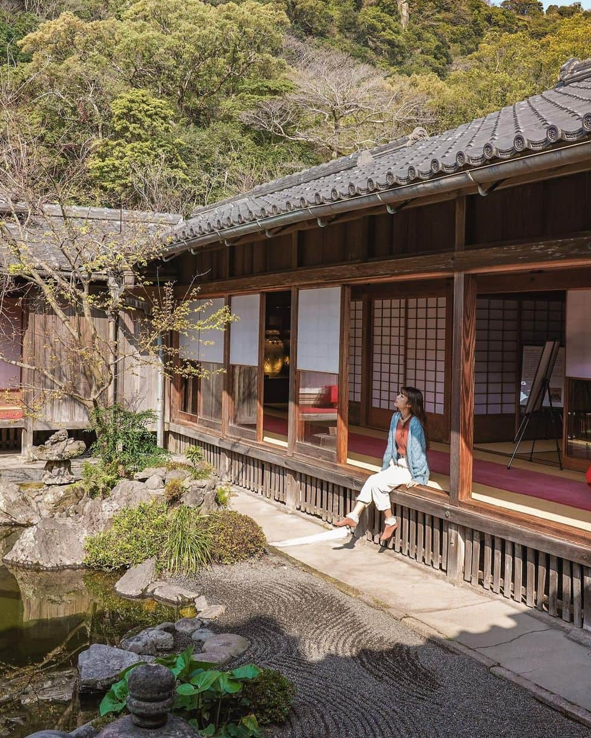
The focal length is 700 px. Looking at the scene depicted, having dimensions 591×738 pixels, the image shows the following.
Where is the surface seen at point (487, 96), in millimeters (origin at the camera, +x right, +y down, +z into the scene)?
(7507, -10628, 26996)

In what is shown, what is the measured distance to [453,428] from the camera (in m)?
6.67

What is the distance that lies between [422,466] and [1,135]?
10100 mm

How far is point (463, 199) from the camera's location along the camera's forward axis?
6536 mm

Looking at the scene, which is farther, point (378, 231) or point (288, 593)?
point (378, 231)

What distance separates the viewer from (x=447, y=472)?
8.73m

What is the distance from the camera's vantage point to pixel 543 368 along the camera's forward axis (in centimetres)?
922

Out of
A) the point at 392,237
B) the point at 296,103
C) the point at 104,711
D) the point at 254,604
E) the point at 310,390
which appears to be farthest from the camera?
the point at 296,103

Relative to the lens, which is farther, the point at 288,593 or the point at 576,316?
the point at 576,316

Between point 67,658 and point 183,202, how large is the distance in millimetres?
21140

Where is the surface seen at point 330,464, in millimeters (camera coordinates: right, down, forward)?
(446, 1199, 8809)

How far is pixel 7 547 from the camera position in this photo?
28.5 ft

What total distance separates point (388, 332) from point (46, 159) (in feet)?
27.6

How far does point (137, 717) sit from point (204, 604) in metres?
3.08

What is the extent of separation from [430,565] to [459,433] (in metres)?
1.55

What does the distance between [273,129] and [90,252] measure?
18.4 m

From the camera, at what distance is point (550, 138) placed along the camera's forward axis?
444 cm

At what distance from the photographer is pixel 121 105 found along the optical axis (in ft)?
81.4

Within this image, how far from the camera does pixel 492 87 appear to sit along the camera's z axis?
26.9m

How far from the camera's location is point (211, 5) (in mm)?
35705

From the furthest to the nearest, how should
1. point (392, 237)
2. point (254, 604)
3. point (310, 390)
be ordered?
point (310, 390) > point (392, 237) > point (254, 604)

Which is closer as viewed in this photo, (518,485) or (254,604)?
(254,604)

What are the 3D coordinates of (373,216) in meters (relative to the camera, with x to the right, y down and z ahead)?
(0.88, -1.72, 7.85)
